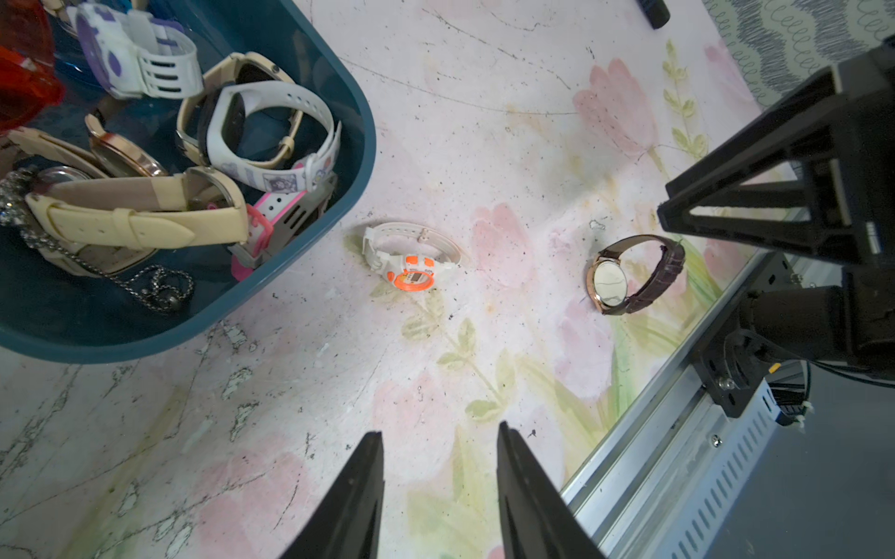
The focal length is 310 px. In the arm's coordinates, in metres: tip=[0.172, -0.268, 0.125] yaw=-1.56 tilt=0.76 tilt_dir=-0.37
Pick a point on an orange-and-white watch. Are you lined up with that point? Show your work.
Orange-and-white watch: pixel (408, 270)
Spot straight below the gripper: (381, 396)
Offset right in the image ≈ 0.009 m
Offset up in the image ≈ 0.071 m
Image right, in the arm's axes = (cos(yaw), sin(yaw)) = (cos(-1.56), sin(-1.56)) = (0.011, -1.000)
Image up, in the arm's axes = (-sin(yaw), cos(yaw)) = (1.000, 0.011)
Move = offset right × image right + offset up × image up = 0.009 × (0.011, -1.000) + 0.071 × (1.000, 0.011) = (0.071, -0.008) m
New position = tip + move = (0.172, -0.268) + (0.071, -0.008) = (0.243, -0.276) m
Length of the move = √(0.071² + (-0.008)²) = 0.071 m
Lined up (within 0.02 m)? 0.071 ≥ 0.02, so no
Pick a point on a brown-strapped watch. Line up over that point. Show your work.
Brown-strapped watch: pixel (607, 282)
Spot straight below the gripper: (381, 396)
Offset right in the image ≈ 0.194 m
Offset up in the image ≈ 0.081 m
Image right, in the arm's axes = (cos(yaw), sin(yaw)) = (cos(-1.56), sin(-1.56)) = (0.011, -1.000)
Image up, in the arm's axes = (-sin(yaw), cos(yaw)) = (1.000, 0.011)
Move = offset right × image right + offset up × image up = 0.194 × (0.011, -1.000) + 0.081 × (1.000, 0.011) = (0.083, -0.193) m
New position = tip + move = (0.172, -0.268) + (0.083, -0.193) = (0.255, -0.461) m
Length of the move = √(0.083² + (-0.193)²) = 0.210 m
Already lined up (within 0.02 m)? 0.210 ≥ 0.02, so no
